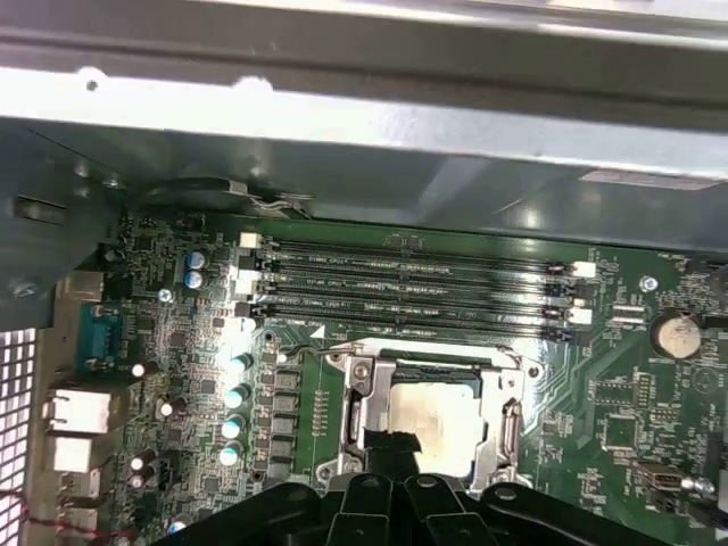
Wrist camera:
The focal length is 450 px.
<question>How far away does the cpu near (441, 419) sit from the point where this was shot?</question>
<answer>21.0 centimetres or so.</answer>
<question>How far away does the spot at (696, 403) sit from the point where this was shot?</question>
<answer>22.0 centimetres or so.</answer>
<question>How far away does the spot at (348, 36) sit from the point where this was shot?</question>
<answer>6.5 centimetres or so.</answer>
